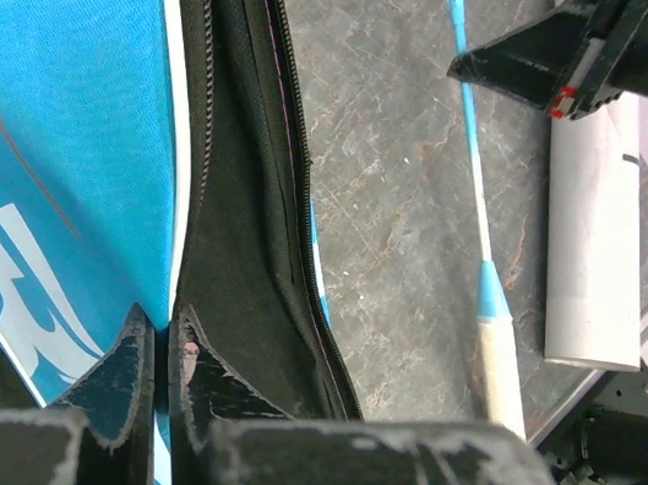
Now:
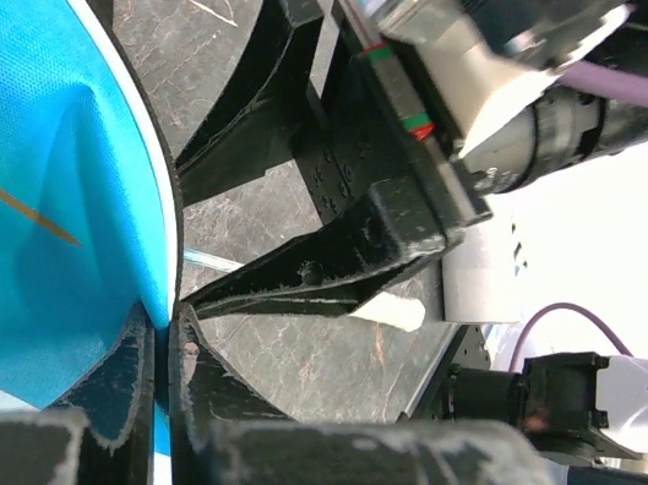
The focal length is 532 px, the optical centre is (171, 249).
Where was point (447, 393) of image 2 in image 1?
[580, 437]
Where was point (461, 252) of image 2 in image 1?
[584, 282]
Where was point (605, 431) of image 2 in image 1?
out of view
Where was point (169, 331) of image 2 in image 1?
on the gripper
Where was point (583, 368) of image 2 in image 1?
out of view
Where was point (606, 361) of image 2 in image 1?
out of view
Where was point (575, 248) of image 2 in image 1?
out of view
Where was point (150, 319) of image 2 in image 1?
on the gripper
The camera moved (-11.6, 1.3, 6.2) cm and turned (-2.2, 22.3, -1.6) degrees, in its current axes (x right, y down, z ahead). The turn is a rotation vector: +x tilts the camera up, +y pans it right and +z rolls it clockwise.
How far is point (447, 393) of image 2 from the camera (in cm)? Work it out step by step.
Same point in image 1: (580, 437)
Lens distortion: small
With the camera's turn undone = (580, 437) rotated by (2.2, -22.3, 1.6) degrees = (310, 390)
Disparity in x = 310 - 447 = -137 px
Pixels from centre = 310 - 171 = 139 px
Depth = (focal length * move right - pixels from centre * move ahead) / disparity = (532 * (-11.6) - 139 * 6.2) / (-137) = (-6171.2 - 861.8) / (-137) = -7033 / (-137) = 51.3 cm
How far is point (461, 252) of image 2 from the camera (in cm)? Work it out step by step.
Same point in image 1: (584, 282)
Lens distortion: small
With the camera's turn undone = (584, 282) rotated by (2.2, -22.3, 1.6) degrees = (318, 264)
Disparity in x = 318 - 461 = -143 px
Pixels from centre = 318 - 171 = 147 px
Depth = (focal length * move right - pixels from centre * move ahead) / disparity = (532 * (-11.6) - 147 * 6.2) / (-143) = (-6171.2 - 911.4) / (-143) = -7082.6 / (-143) = 49.5 cm
